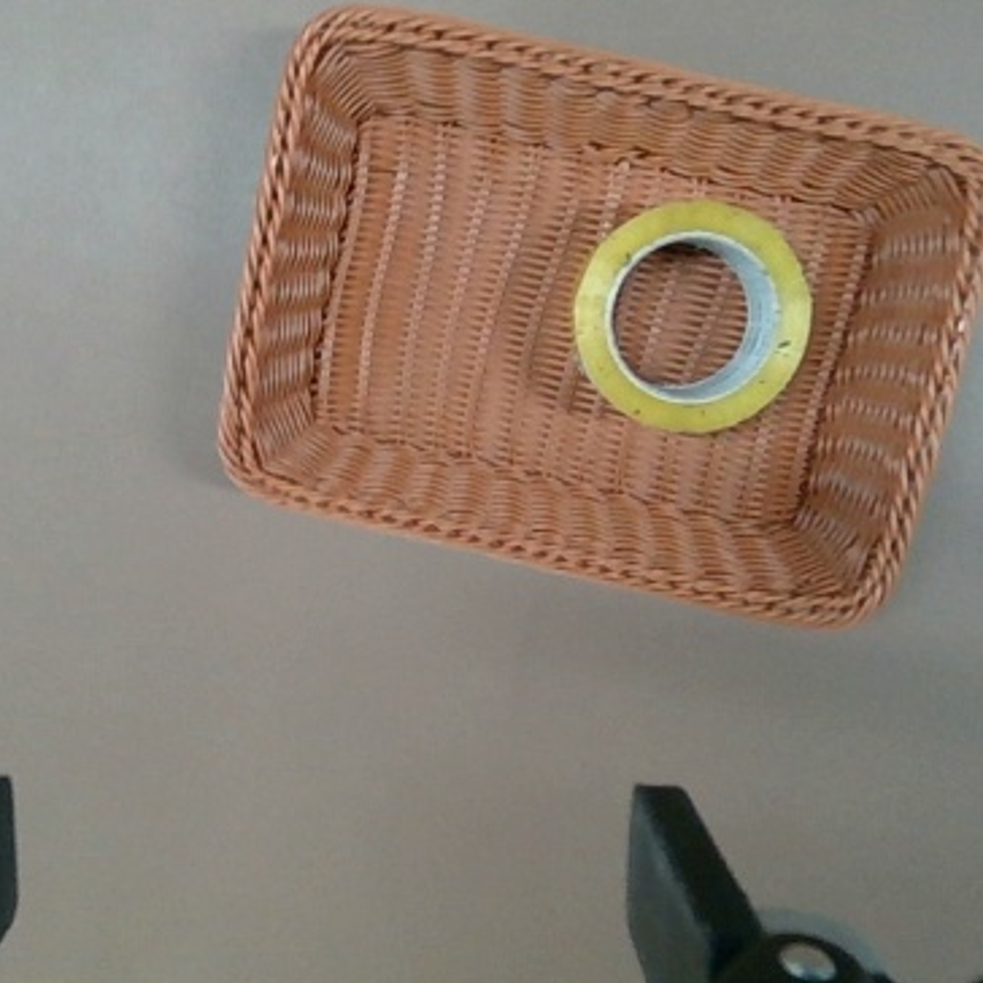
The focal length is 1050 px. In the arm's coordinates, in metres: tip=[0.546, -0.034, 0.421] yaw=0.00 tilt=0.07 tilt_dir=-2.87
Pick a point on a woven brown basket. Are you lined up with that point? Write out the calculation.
Woven brown basket: at (455, 163)
Spot straight below the gripper: (420, 485)
Error right in the image ≈ 0.020 m
Error up in the image ≈ 0.168 m
Image right, in the arm's axes = (cos(yaw), sin(yaw)) = (cos(0.00), sin(0.00)) = (1.000, 0.000)
Image up, in the arm's axes = (-sin(yaw), cos(yaw)) = (0.000, 1.000)
Move = error right × image right + error up × image up = 0.020 × (1.000, 0.000) + 0.168 × (0.000, 1.000) = (0.020, 0.168) m
New position = tip + move = (0.546, -0.034) + (0.020, 0.168) = (0.566, 0.134) m
Distance to move = √(0.020² + 0.168²) = 0.169 m
Lined up (within 0.02 m)? 0.169 ≥ 0.02, so no
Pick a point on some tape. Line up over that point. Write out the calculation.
Tape: at (708, 406)
Spot straight below the gripper: (420, 485)
Error right in the image ≈ 0.145 m
Error up in the image ≈ 0.040 m
Image right, in the arm's axes = (cos(yaw), sin(yaw)) = (cos(0.00), sin(0.00)) = (1.000, 0.000)
Image up, in the arm's axes = (-sin(yaw), cos(yaw)) = (0.000, 1.000)
Move = error right × image right + error up × image up = 0.145 × (1.000, 0.000) + 0.040 × (0.000, 1.000) = (0.145, 0.040) m
New position = tip + move = (0.546, -0.034) + (0.145, 0.040) = (0.691, 0.006) m
Distance to move = √(0.145² + 0.040²) = 0.150 m
Lined up before the move (within 0.02 m)? 0.150 ≥ 0.02, so no
